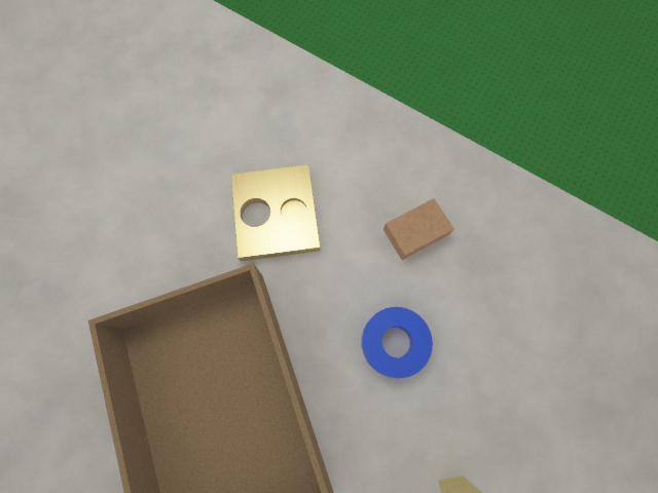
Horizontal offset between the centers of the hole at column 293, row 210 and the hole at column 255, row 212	4.3 cm
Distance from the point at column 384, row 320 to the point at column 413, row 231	10.3 cm
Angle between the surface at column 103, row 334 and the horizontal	90°
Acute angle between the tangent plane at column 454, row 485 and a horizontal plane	90°
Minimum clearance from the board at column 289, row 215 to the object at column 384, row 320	9.3 cm
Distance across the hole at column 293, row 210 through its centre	3.0 cm
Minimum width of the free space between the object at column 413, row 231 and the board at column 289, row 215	7.4 cm
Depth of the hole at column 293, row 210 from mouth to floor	0.8 cm
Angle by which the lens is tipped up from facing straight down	15°
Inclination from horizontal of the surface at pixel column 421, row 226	0°
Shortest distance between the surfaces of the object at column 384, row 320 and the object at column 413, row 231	5.5 cm
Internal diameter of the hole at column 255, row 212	3.5 cm
